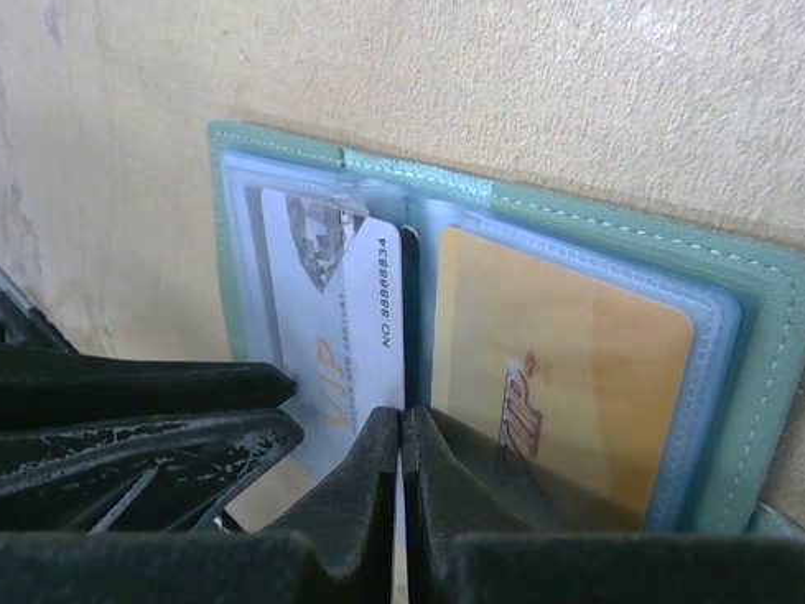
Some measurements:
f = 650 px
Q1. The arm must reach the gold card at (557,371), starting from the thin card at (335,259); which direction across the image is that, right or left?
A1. right

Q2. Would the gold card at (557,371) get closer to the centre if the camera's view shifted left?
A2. no

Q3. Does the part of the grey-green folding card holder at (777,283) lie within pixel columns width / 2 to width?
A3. yes

